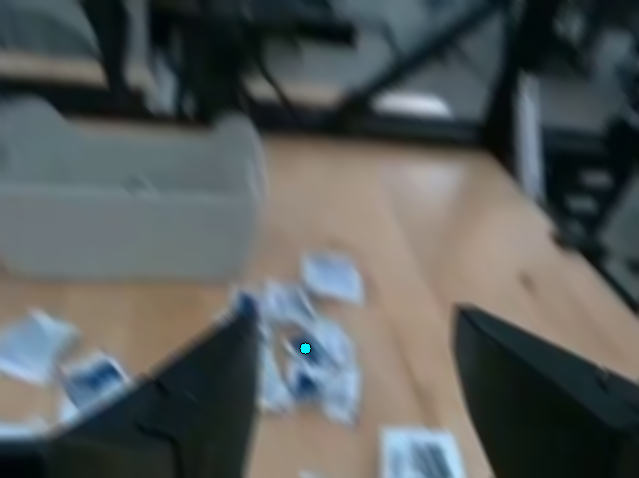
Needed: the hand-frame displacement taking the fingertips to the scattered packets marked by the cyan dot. left: 0.4 inches, down: 5.4 inches, forward: 8.1 inches
